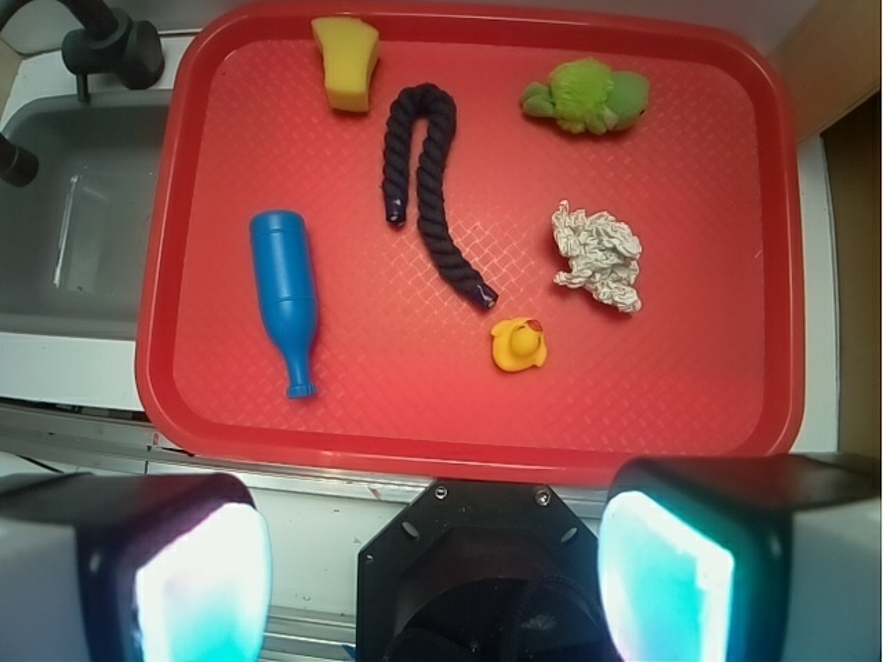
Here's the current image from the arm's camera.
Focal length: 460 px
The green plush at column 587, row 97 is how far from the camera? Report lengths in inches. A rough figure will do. 11 inches
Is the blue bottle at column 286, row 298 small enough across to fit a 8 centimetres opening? Yes
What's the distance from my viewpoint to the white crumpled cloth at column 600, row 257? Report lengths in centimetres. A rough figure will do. 26 centimetres
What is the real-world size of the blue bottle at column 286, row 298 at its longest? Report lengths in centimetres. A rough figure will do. 11 centimetres
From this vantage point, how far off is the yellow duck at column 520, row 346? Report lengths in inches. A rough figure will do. 11 inches
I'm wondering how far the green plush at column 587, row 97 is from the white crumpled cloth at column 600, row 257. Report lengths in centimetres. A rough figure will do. 11 centimetres
